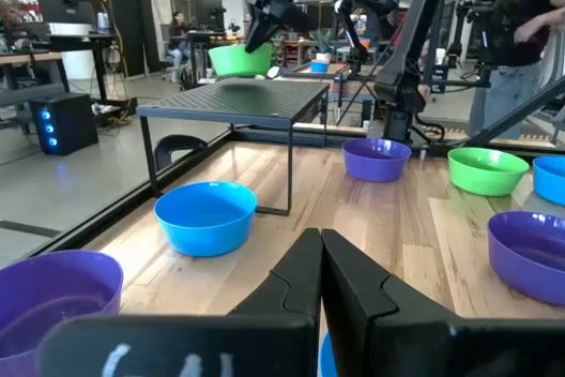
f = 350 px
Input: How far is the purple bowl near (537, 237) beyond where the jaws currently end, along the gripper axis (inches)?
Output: 10.1 in
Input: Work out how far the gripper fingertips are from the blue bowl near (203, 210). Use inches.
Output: 14.7 in
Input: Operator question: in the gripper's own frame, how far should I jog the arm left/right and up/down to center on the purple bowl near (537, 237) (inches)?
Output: Right by 10.6 in and down by 5.3 in
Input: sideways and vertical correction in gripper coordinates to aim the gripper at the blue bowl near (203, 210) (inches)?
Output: Left by 5.1 in and down by 5.1 in
